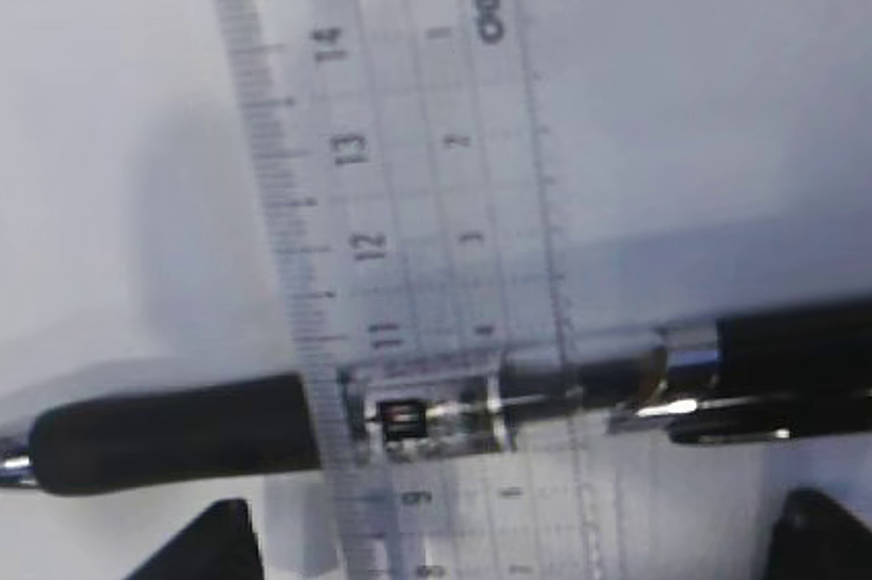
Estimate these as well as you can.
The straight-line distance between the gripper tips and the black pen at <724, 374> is 3 cm.
